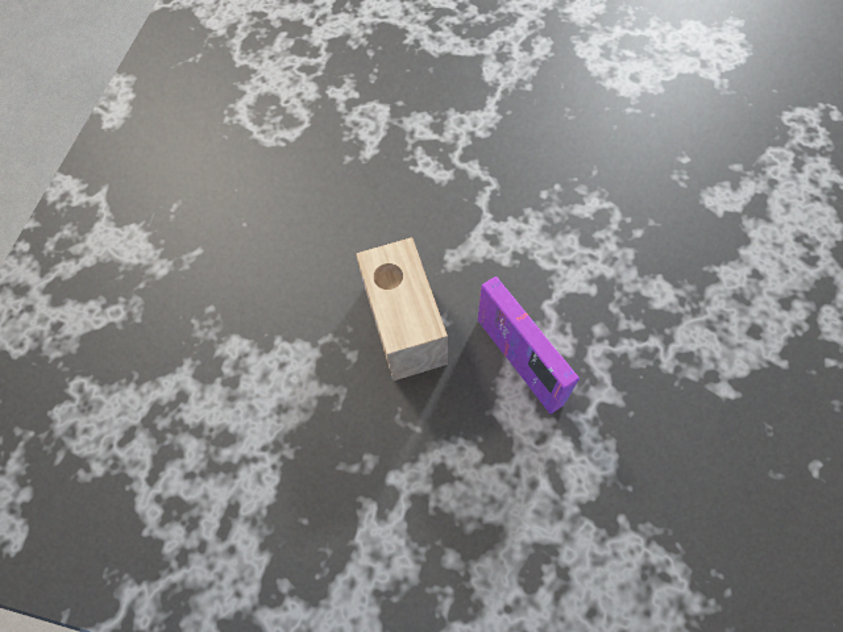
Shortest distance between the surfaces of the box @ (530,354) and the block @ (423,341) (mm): 28
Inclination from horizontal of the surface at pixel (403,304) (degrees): 0
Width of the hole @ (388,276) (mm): 18
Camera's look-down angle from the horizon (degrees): 65
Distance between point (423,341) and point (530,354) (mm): 61
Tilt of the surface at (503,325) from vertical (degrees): 1
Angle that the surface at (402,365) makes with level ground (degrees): 90
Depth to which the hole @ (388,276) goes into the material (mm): 10
